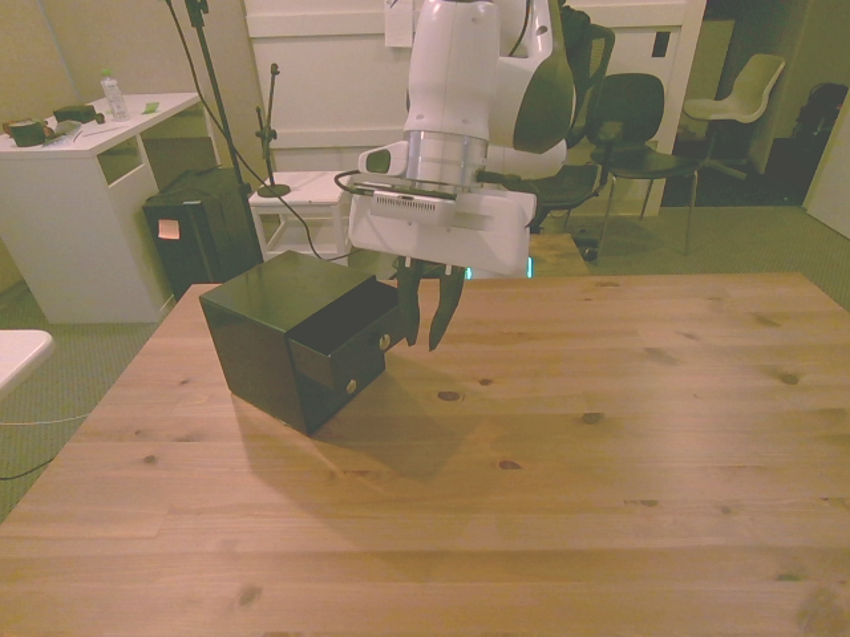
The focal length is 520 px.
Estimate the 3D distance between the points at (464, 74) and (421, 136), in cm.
6.5
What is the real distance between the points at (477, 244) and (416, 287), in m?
0.093
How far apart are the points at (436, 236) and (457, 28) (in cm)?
18.9
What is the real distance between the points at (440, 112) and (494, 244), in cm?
13.4
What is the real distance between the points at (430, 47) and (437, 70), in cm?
2.3
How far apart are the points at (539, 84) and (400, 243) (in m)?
0.219
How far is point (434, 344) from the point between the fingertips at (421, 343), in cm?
2.5
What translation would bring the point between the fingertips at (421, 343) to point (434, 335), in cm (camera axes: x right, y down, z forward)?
1.4, -1.0, -2.2
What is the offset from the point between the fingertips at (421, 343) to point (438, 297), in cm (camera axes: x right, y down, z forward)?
1.8, -4.9, -3.2
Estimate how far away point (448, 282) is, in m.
0.542
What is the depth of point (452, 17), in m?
0.464
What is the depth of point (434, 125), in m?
0.486
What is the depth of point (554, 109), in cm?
54.1
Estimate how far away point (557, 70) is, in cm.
54.1
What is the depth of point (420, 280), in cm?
57.7
